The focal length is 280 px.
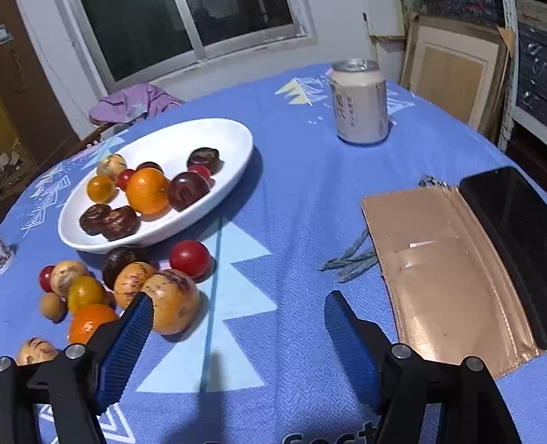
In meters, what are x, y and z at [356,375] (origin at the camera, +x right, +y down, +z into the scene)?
(0.029, 0.050, 0.079)

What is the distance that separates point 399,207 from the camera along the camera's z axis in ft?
0.693

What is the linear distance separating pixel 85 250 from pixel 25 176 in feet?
3.833

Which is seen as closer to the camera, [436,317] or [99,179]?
[436,317]

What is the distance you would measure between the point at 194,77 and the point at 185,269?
4.319ft

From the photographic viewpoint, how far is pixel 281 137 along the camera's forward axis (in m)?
0.353

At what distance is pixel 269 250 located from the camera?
0.219m

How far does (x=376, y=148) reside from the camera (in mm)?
293

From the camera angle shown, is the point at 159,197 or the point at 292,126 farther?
the point at 292,126

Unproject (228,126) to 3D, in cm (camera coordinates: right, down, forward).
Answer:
(-5.7, -12.5, 34.8)

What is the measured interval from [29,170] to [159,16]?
3.307 ft

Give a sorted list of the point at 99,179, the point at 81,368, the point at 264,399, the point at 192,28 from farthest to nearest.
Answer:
the point at 192,28 > the point at 99,179 > the point at 264,399 > the point at 81,368

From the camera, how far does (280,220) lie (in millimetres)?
241

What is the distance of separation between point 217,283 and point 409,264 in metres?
0.140

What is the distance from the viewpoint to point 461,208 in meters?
0.195

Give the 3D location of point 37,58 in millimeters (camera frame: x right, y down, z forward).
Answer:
(-1187, -870, 860)

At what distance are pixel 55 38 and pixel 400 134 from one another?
5.198 feet

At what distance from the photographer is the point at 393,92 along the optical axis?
0.373 m

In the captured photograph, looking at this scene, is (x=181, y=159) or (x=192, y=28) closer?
(x=181, y=159)

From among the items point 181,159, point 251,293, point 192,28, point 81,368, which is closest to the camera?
point 81,368

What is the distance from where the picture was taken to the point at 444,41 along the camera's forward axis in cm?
85.7

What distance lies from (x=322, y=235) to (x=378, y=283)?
0.060m

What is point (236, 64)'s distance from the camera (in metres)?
1.213
